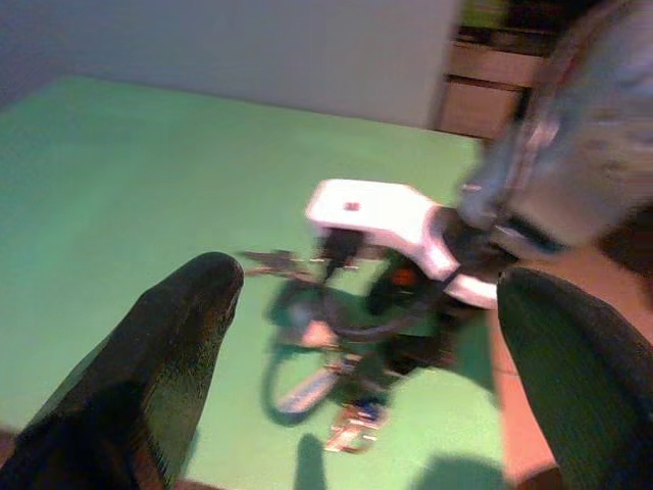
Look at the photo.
Input: Say the depth of the surface at (533, 240). Report lengths in m.
Output: 0.187
Input: Tell me the distance from the viewpoint to the surface at (90, 270). Report lengths in m.
Output: 0.327
Input: i need the depth for the surface at (158, 349)
Report lengths in m.
Output: 0.063
